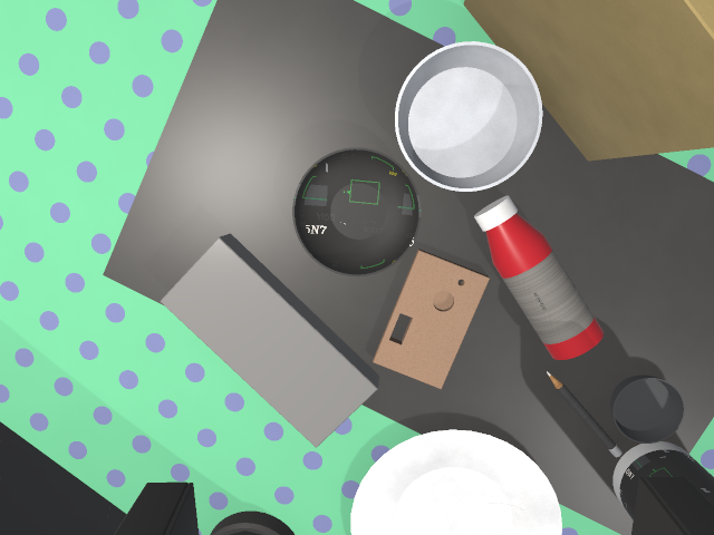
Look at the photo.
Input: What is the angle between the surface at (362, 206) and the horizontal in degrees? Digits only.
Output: 0
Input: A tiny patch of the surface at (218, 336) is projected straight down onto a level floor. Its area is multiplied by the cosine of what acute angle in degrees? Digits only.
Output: 0
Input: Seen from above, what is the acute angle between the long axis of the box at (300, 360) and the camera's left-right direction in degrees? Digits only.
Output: 44
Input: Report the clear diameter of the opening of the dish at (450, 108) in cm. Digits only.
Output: 9.9
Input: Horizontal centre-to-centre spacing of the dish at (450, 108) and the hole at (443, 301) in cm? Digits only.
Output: 14.0
